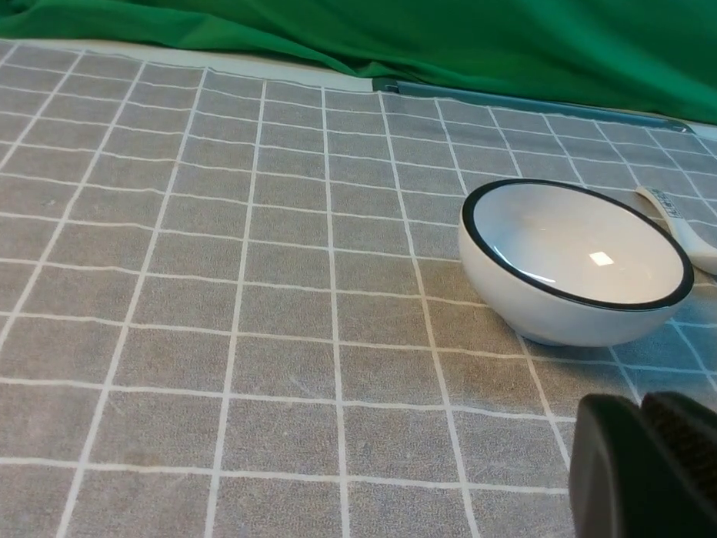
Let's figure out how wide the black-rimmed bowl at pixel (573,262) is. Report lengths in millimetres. 110 mm.
